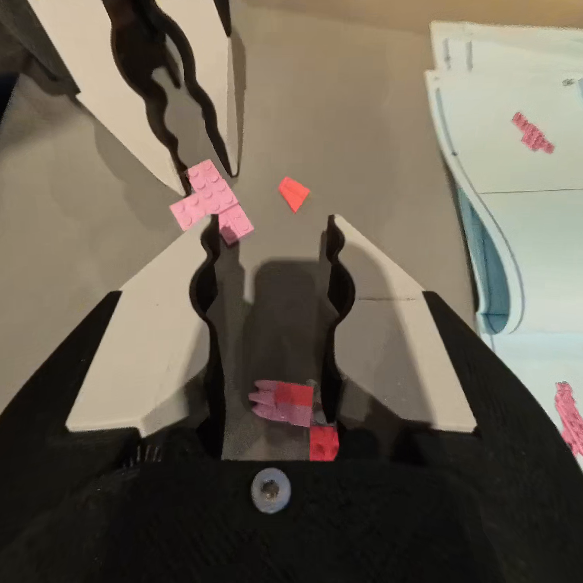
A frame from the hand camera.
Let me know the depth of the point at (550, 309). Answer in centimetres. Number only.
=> 16.2
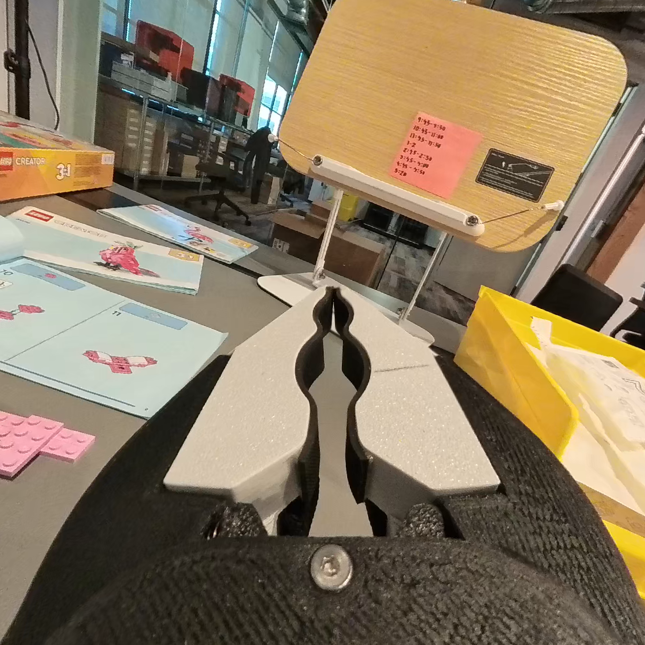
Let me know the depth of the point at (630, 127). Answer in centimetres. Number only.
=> 316.2
